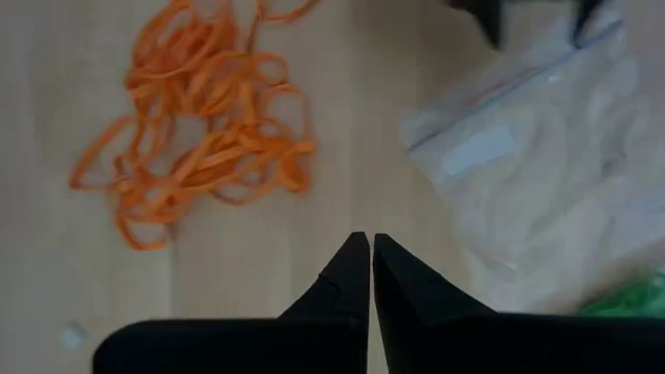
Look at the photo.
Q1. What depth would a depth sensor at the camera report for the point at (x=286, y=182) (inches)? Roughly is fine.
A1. 9 inches.

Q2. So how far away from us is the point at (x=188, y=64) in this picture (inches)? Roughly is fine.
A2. 8 inches.

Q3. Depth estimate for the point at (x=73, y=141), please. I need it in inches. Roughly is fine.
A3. 9 inches.

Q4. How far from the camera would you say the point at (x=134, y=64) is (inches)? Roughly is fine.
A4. 9 inches.

